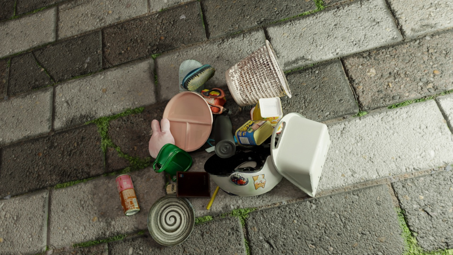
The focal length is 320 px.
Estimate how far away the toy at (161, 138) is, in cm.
124.9
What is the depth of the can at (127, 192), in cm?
120.7
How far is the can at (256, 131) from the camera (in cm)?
108.6
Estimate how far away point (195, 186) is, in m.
1.16
